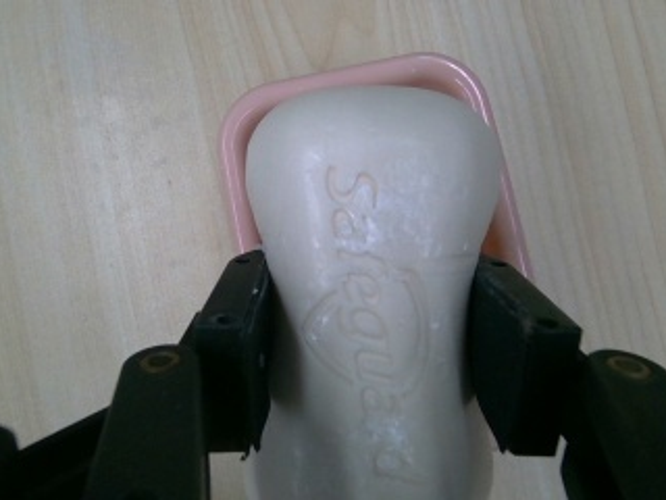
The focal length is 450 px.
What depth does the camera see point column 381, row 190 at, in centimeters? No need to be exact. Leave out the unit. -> 7
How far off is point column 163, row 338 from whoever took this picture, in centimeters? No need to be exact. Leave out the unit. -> 16
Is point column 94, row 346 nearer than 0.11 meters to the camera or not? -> No
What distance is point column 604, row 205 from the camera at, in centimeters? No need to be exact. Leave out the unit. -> 17
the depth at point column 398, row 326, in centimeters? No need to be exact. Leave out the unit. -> 7
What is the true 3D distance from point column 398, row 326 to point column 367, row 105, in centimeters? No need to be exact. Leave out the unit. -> 4
